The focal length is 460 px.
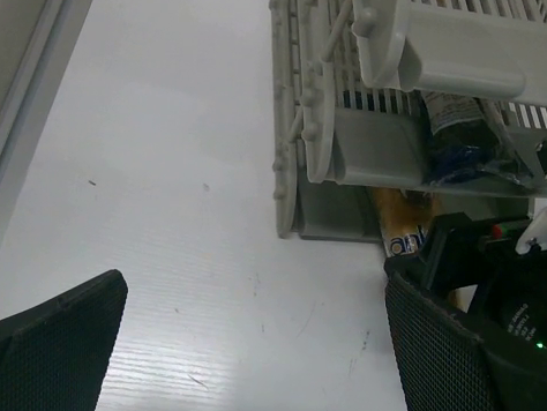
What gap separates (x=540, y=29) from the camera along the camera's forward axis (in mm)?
275

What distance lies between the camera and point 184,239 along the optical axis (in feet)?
1.309

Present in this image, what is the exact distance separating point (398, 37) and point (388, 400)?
0.296 m

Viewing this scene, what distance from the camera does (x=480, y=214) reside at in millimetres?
453

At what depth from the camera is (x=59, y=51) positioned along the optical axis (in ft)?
1.552

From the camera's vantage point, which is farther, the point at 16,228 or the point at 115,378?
the point at 16,228

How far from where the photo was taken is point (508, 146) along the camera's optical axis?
0.311 m

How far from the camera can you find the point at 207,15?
0.513m

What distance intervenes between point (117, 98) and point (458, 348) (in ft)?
1.396

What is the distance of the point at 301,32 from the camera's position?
369 millimetres

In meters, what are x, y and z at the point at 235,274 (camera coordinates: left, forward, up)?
(0.033, 0.395, -0.060)

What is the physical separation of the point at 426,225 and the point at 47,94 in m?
0.380

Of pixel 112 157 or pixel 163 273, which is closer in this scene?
pixel 163 273

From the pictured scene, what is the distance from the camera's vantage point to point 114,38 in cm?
47.6

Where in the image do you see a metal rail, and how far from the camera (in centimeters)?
(6, 178), 40.7 centimeters

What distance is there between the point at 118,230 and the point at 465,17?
11.98 inches

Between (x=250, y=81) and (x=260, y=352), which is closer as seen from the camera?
(x=260, y=352)

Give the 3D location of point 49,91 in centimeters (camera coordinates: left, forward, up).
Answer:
(22.1, 44.8, 11.2)
